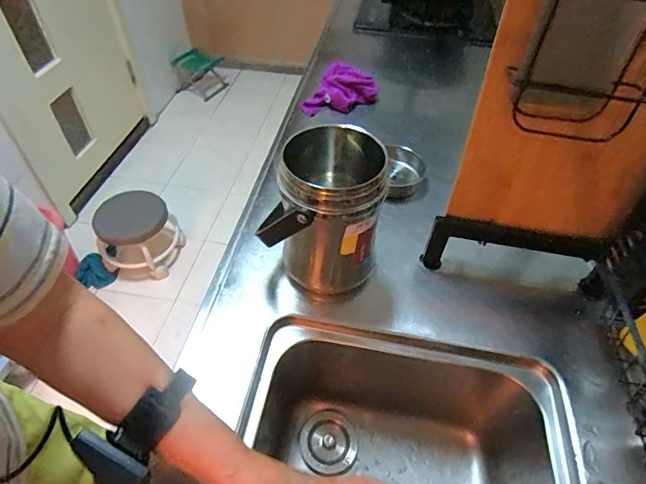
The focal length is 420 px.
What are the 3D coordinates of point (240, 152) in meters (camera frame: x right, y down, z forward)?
(-0.473, -0.512, 2.412)

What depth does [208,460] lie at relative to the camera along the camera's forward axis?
0.36 metres

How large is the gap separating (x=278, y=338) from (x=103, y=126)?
6.495 ft

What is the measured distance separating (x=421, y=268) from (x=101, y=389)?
455 mm

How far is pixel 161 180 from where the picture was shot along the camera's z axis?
2258 mm

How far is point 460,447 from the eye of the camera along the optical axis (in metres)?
0.66

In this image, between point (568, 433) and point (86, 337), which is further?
point (568, 433)

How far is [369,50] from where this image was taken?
1.41 meters

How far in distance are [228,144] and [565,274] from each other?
2.14 metres

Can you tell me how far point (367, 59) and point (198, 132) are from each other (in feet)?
4.88

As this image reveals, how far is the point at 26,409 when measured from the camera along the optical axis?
482 millimetres

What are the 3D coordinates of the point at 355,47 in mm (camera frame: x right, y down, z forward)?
(111, -665, 1437)

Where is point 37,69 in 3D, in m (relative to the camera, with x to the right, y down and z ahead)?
(-1.119, -0.677, 1.650)

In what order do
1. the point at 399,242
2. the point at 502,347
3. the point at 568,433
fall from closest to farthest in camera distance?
the point at 568,433, the point at 502,347, the point at 399,242

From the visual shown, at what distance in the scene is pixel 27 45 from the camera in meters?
1.60

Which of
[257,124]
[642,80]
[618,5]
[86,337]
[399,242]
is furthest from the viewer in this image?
[257,124]

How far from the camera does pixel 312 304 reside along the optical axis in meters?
0.59

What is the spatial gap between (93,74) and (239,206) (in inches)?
37.41

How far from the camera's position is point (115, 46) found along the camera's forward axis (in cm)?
215.0

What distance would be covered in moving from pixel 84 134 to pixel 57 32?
49.7 centimetres

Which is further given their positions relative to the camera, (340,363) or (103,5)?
(103,5)

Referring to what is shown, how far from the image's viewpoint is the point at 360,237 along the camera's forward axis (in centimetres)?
53.0

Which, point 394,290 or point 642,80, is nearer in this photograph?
point 642,80
